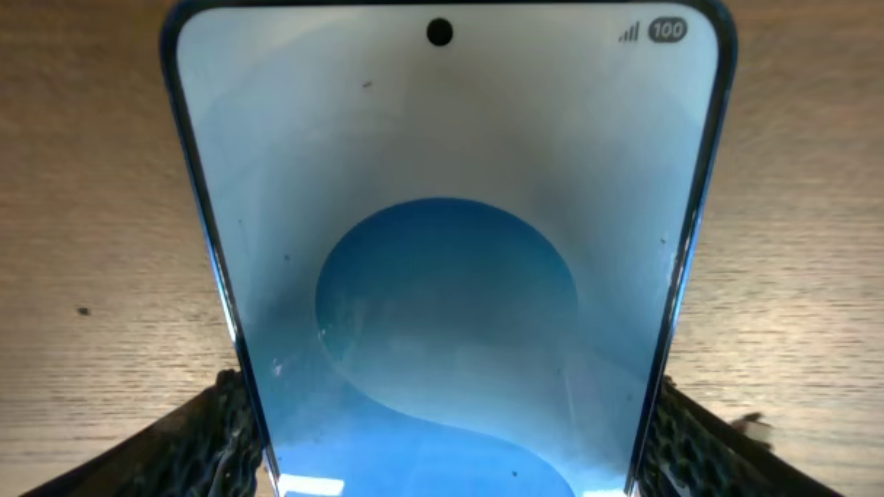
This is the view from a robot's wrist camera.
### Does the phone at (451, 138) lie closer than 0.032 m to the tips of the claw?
no

